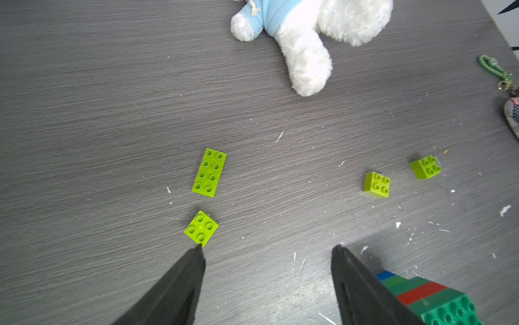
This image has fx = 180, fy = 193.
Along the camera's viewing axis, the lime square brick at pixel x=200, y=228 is 23.8 centimetres out.
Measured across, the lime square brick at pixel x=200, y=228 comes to 3.2 centimetres.
